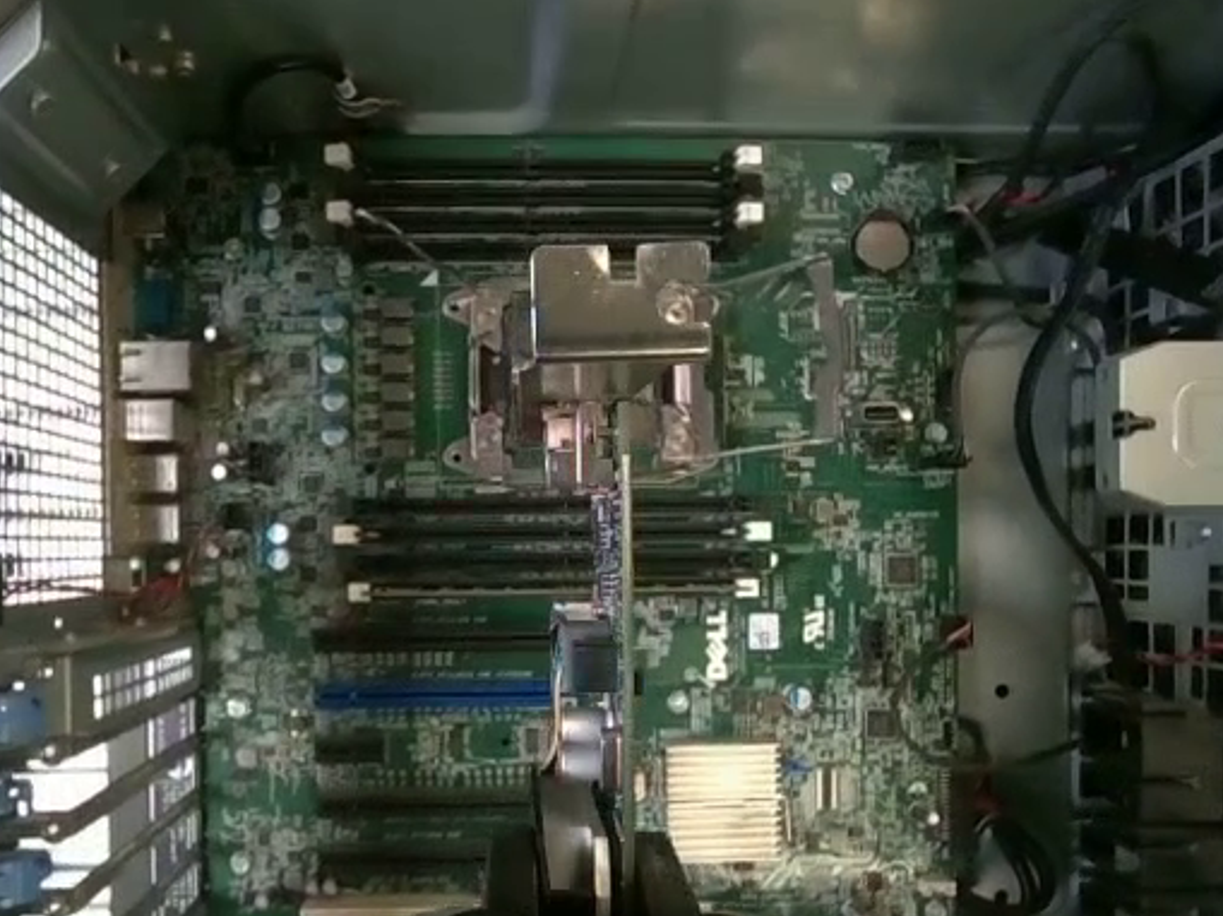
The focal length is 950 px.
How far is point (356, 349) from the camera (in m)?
0.349
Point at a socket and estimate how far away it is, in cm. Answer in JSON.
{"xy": [681, 419], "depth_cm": 34.5}
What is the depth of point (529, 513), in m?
0.348
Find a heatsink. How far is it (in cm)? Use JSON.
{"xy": [729, 806], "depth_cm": 34.9}
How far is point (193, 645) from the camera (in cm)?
34.3
